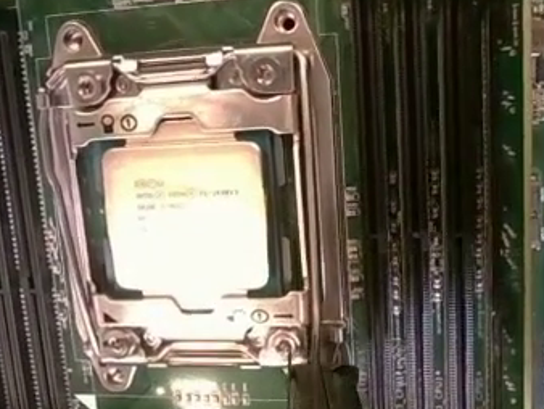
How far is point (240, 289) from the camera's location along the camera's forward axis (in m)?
0.163

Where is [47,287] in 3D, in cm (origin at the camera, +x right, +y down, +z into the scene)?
(-6.4, 2.3, 18.0)

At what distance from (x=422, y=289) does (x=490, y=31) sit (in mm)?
64

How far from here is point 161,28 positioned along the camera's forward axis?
6.29 inches

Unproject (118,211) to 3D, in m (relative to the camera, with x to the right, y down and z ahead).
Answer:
(-0.040, 0.002, 0.164)

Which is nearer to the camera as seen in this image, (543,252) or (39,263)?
(543,252)

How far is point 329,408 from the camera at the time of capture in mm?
132

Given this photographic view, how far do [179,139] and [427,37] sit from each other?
2.51 inches

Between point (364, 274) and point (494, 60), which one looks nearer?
point (494, 60)

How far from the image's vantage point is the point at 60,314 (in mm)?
182

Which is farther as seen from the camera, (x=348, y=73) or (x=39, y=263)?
(x=39, y=263)

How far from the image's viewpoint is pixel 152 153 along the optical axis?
159mm

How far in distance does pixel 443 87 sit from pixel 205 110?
57 mm

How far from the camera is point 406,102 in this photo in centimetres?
15.1

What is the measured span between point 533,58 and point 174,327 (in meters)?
0.112

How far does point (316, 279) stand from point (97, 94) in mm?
73

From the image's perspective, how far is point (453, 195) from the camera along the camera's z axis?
6.02 inches

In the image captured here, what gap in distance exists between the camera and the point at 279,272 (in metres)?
0.161

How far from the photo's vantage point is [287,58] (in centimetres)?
15.1

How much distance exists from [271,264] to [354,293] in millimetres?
23

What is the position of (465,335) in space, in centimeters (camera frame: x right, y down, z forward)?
(4.9, 3.3, 16.0)
